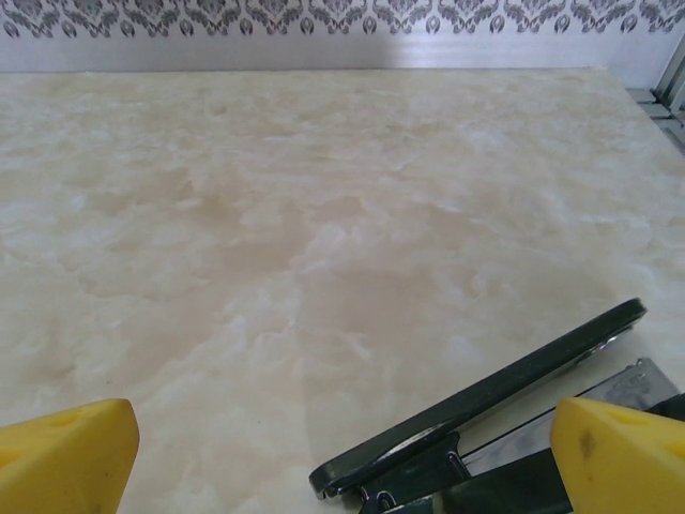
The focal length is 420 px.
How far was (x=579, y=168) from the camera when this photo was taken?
304mm

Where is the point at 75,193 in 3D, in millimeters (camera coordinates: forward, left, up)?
(300, 192, 49)

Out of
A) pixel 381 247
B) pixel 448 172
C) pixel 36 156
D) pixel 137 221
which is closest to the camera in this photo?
pixel 381 247

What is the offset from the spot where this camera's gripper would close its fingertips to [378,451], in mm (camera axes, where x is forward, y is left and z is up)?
(50, -11, -29)

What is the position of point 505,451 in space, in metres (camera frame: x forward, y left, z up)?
(0.149, -0.058, -0.067)

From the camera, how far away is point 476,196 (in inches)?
11.23

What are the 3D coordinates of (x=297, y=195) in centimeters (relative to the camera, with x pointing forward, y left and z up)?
(29.1, 3.2, 4.6)

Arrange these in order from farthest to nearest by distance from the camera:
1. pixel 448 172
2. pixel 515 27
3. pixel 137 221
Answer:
pixel 515 27 > pixel 448 172 > pixel 137 221

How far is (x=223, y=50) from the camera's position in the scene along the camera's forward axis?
0.423 m

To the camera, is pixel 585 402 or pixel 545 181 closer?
pixel 585 402

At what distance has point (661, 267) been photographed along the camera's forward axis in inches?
9.37

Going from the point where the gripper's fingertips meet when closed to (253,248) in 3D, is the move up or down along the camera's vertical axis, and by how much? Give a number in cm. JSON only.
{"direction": "up", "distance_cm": 4.3}

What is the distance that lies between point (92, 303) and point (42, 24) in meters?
0.354

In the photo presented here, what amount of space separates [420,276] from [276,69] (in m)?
0.306

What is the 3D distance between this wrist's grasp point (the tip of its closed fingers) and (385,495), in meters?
0.062

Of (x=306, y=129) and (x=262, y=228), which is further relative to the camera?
(x=306, y=129)

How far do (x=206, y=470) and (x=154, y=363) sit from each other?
0.202 feet

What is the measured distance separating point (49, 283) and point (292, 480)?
0.184 m

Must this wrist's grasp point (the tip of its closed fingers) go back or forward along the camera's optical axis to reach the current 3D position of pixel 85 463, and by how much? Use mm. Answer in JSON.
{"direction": "back", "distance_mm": 17}

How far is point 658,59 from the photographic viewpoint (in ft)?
1.330

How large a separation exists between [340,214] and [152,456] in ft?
0.559

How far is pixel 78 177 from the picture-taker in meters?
0.314

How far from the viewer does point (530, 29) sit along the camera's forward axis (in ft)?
1.293

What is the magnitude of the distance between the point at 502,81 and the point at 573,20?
8.1cm

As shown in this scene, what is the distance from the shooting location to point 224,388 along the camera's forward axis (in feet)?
0.642

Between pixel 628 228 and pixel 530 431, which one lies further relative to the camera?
pixel 628 228

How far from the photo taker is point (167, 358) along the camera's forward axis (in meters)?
0.207
